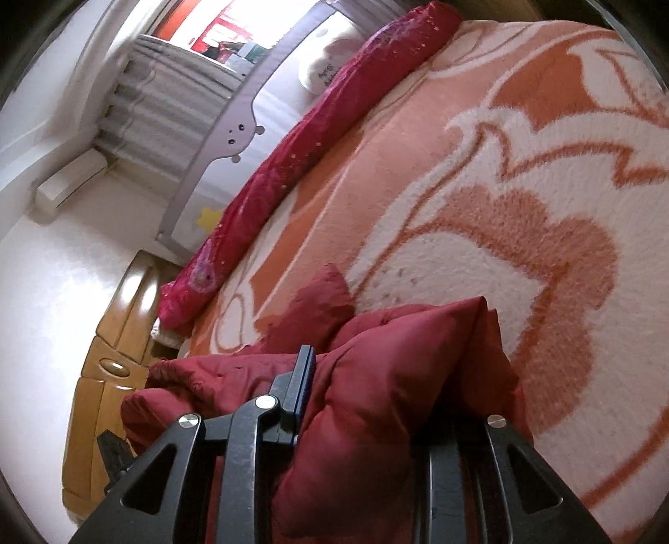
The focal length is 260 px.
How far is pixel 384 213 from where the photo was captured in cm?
32.2

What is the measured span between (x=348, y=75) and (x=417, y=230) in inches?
26.15

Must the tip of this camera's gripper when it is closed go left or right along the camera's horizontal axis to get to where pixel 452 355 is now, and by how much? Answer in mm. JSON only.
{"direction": "right", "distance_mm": 34}

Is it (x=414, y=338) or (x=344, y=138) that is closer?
(x=414, y=338)

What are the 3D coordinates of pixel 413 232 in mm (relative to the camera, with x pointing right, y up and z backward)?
(80, 59, -266)

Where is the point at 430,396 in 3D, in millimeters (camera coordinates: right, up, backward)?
(27, -32, -68)

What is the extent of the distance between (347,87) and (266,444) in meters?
0.797

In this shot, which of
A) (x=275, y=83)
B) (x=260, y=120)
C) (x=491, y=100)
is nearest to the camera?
(x=491, y=100)

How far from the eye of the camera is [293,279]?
0.451 m

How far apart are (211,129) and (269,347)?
132.1 centimetres

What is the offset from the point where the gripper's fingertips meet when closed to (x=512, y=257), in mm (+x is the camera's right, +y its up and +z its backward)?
(133, 59, -38)

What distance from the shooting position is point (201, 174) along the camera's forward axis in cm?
122.1

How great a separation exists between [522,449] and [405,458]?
1.44 inches

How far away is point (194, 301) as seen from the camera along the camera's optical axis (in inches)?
39.47

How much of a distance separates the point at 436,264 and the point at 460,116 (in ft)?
0.790

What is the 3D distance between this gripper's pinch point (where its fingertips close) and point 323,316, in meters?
0.128

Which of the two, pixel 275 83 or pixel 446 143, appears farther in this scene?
pixel 275 83

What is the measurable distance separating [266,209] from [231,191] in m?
0.749

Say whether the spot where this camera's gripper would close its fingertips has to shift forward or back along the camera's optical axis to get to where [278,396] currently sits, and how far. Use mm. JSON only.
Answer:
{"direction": "back", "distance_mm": 44}

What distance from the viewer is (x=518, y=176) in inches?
7.17

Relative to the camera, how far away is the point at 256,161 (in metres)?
1.240

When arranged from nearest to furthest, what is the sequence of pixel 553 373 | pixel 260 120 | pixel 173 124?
pixel 553 373 < pixel 260 120 < pixel 173 124

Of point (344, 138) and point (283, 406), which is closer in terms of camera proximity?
point (283, 406)

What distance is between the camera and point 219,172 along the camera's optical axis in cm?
124.1

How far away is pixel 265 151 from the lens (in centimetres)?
120.9

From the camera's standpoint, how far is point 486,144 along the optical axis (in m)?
0.226

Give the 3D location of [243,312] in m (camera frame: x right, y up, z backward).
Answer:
(-0.239, -0.062, -0.603)
